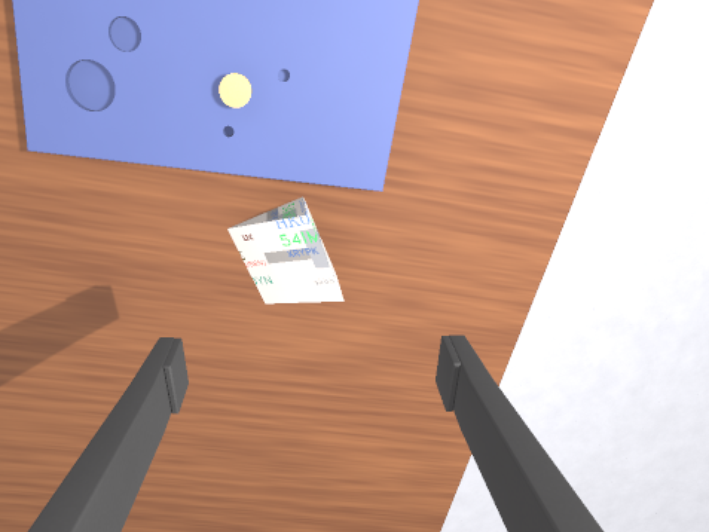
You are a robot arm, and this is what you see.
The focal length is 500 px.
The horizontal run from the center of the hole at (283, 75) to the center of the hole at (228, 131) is 4.4 cm.
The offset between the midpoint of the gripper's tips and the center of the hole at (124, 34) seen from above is 12.6 cm.
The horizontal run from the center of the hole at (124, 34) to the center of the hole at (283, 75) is 8.6 cm.
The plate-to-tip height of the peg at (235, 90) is 0.7 cm.
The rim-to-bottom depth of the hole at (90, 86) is 0.6 cm.
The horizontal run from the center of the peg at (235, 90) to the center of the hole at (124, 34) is 6.3 cm.
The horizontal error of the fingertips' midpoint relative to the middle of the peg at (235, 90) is 7.1 cm.
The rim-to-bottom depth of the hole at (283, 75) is 0.4 cm.
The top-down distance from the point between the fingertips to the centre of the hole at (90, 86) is 12.8 cm.
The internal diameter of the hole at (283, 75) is 0.7 cm.
